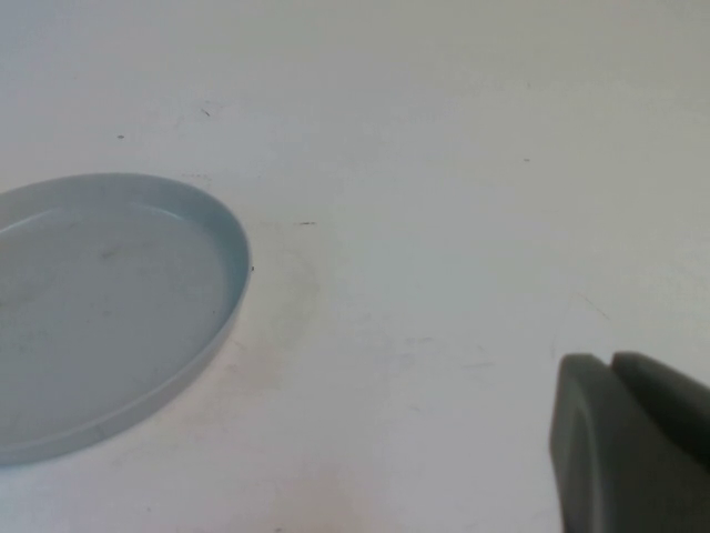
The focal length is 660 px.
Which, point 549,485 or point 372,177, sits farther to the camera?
point 372,177

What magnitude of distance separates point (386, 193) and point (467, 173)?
5.3cm

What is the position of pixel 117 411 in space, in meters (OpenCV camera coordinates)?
(-0.087, 0.053, 0.257)

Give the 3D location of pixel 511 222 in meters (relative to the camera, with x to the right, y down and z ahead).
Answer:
(0.090, -0.028, 0.363)

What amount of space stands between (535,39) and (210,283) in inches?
14.11

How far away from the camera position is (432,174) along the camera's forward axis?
399 mm

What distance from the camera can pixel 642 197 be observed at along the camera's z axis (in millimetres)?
379

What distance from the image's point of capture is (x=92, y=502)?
0.802ft

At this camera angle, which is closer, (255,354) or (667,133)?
(255,354)

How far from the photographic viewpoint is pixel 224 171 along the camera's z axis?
40.2cm

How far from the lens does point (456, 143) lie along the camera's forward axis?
1.391ft

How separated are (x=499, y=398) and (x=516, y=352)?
2.7cm

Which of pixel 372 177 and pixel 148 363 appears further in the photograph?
pixel 372 177

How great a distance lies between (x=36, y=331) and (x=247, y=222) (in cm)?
11.8

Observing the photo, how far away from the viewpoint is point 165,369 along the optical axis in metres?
0.288

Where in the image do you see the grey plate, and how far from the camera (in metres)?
[223,239], 0.345 metres

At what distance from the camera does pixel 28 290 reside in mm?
326

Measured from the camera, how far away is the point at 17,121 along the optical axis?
44.8 cm
